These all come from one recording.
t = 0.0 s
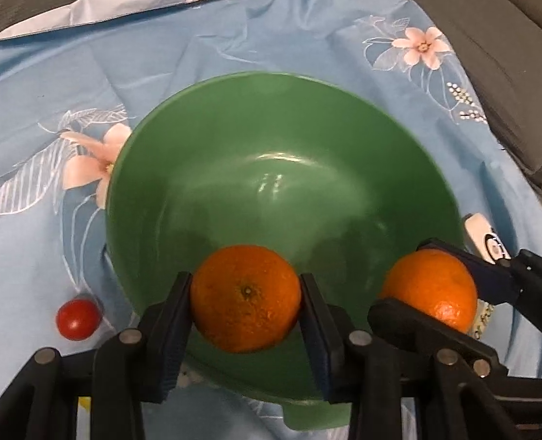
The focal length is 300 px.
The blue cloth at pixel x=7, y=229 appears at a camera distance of 15.8 cm.
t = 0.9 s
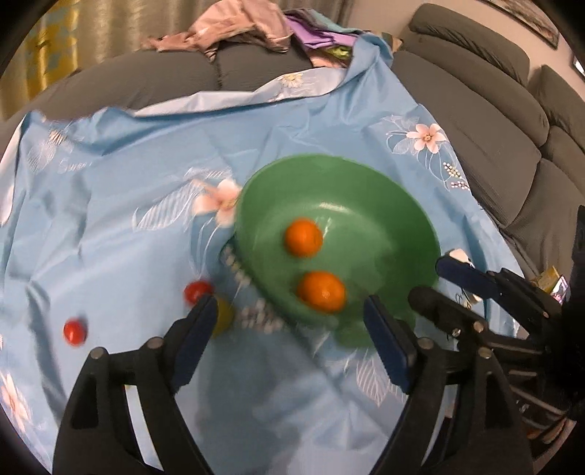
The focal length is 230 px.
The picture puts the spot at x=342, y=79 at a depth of 47.6 cm.
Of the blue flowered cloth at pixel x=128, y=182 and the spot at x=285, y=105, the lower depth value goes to the blue flowered cloth at pixel x=128, y=182.
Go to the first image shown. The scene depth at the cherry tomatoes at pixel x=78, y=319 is 14.1 cm.
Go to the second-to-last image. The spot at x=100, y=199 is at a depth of 16.9 cm.
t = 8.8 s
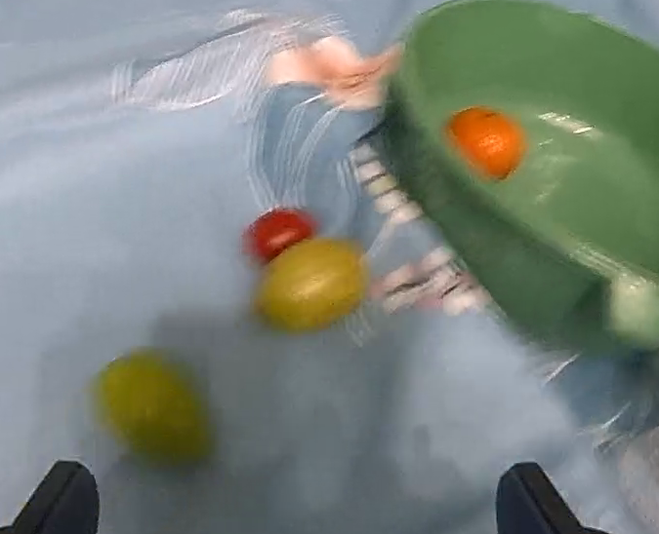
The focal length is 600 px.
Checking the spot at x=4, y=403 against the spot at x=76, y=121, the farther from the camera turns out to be the spot at x=76, y=121.
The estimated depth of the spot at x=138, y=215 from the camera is 26.2 cm.
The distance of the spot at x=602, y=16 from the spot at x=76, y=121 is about 50.5 cm.
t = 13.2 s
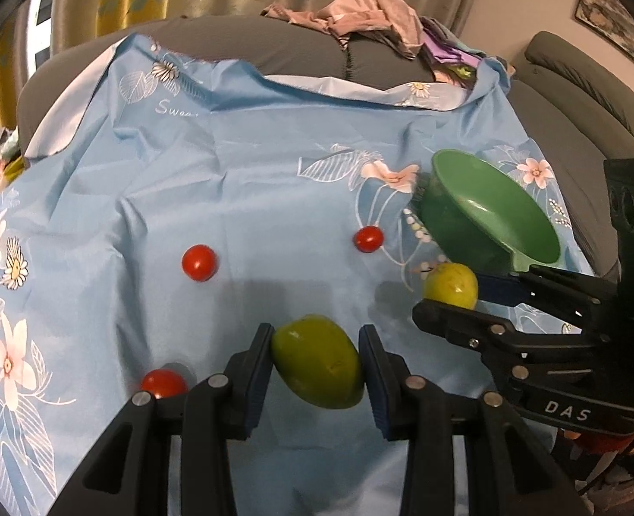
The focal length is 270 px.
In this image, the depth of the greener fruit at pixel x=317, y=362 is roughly 9.1 cm.
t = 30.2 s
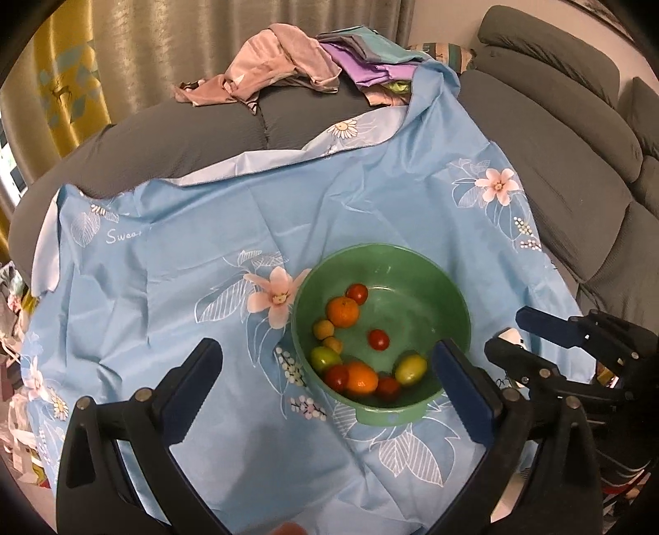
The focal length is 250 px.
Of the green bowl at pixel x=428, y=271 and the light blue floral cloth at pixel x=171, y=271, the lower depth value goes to the green bowl.
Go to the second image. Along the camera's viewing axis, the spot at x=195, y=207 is 24.0 cm out.
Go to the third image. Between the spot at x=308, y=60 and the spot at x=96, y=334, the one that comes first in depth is the spot at x=96, y=334.
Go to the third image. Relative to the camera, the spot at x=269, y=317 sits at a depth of 22.4 cm.
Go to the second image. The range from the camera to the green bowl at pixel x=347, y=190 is 29.3 cm.
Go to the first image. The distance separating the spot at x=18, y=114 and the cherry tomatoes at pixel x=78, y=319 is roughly 25.3 cm.
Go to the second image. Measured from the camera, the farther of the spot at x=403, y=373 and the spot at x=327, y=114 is the spot at x=327, y=114.
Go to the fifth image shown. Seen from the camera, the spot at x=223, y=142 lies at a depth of 45.3 cm.
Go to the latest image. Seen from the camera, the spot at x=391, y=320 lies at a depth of 33.9 cm.
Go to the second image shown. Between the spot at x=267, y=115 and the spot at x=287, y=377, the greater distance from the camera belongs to the spot at x=267, y=115.
